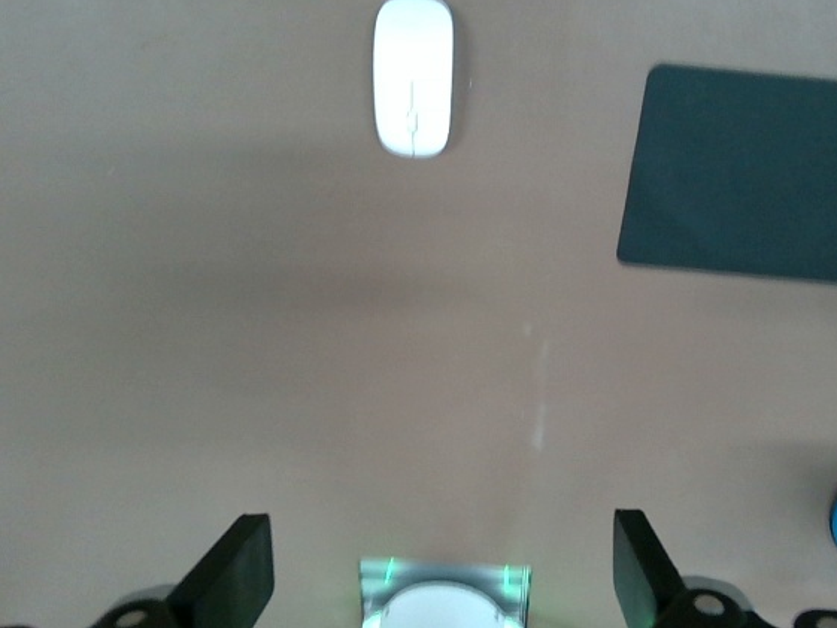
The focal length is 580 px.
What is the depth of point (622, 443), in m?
0.568
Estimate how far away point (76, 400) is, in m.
0.568
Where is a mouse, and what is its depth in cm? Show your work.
Location: (414, 72)
Edge pixels: (372, 75), (452, 75)
Apparent span = 452 - 372 = 80 px
Actual span ≈ 6.0 cm
Depth = focal length * actual span / apparent span = 580 * 6.0 / 80 = 43.5 cm
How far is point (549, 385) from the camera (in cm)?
54.5
